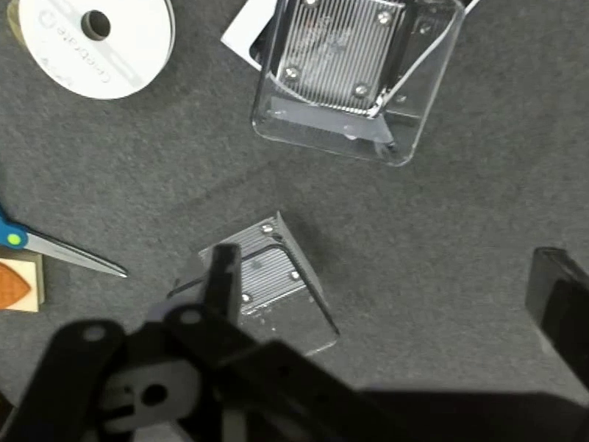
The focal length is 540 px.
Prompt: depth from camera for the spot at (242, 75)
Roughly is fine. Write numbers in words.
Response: Four hundred two millimetres

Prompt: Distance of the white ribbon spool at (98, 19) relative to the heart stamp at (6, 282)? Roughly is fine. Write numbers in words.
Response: Two hundred thirty-four millimetres

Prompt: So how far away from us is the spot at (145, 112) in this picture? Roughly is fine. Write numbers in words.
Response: Four hundred eleven millimetres

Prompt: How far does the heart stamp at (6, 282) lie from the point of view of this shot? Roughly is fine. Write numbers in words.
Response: Four hundred fifty-four millimetres

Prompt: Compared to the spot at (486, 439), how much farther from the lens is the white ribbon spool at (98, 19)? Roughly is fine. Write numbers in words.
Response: Two hundred eighty-seven millimetres

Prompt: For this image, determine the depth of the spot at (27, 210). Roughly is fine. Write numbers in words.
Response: Four hundred forty-five millimetres

